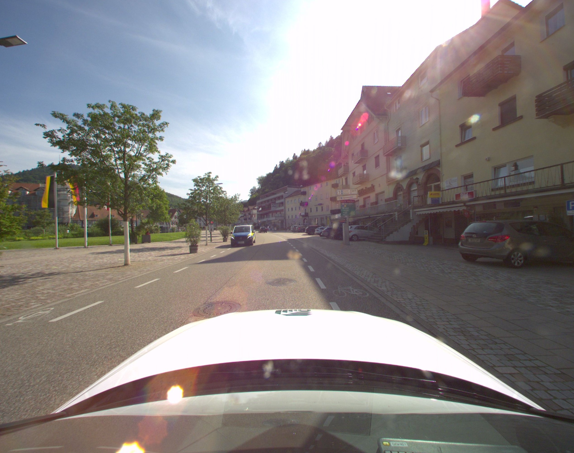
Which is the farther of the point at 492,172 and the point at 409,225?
the point at 409,225

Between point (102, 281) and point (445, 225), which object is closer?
point (102, 281)

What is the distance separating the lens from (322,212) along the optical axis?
68503mm

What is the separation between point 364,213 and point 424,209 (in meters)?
10.8

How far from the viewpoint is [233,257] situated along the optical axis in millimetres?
11660

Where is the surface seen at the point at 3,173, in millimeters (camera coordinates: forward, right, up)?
(23828, -30255, 5567)

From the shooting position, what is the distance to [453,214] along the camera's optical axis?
649 inches

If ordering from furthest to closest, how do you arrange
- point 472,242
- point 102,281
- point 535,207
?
point 535,207, point 472,242, point 102,281

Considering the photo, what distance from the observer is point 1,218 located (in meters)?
22.7

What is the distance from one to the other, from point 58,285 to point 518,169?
21.4 m

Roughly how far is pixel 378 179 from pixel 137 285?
28.3m

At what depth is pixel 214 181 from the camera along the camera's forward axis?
2130 cm

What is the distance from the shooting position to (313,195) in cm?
7206

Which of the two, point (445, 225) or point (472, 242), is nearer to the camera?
point (472, 242)

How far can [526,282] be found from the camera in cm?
523

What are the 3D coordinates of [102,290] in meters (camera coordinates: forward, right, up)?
(6.09, -5.08, -1.73)

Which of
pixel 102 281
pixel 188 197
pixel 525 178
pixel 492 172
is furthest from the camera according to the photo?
pixel 188 197

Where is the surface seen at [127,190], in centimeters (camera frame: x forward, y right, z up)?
(1027, -738, 167)

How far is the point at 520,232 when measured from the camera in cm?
705

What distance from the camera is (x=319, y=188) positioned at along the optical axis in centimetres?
6933

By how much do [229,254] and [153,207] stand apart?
192 inches

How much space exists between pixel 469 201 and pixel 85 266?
20.1m

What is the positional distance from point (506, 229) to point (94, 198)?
15.9 m
